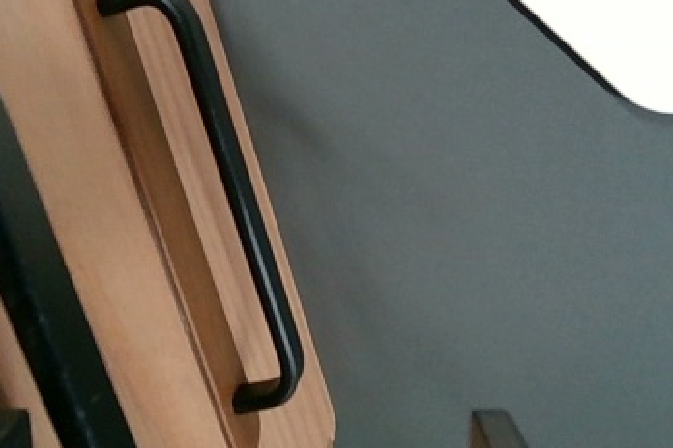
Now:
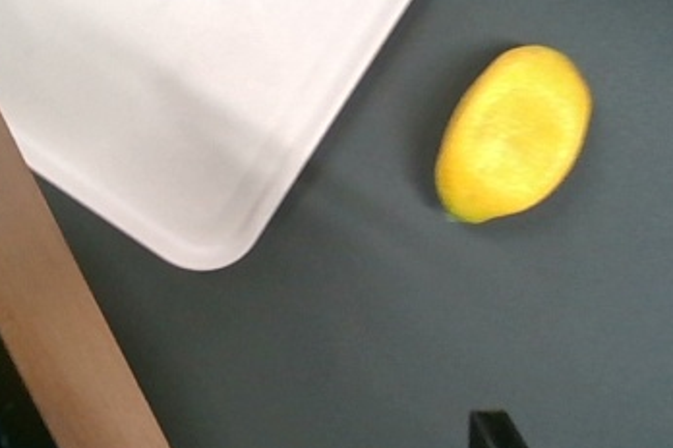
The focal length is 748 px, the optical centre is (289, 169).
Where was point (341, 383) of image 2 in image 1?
out of view
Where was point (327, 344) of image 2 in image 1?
out of view
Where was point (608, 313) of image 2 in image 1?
out of view
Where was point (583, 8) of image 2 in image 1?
out of view
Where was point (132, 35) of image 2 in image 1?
out of view
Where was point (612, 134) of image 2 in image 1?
out of view
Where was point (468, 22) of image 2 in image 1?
out of view
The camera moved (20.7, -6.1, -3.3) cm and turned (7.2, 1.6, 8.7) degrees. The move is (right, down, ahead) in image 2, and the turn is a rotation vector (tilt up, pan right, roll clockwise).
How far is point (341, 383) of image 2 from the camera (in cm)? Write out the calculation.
Match in image 1: out of view, so can't triangulate
Depth ≈ 40.0 cm
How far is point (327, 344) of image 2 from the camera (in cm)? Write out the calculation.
Match in image 1: out of view, so can't triangulate
Depth ≈ 39.7 cm
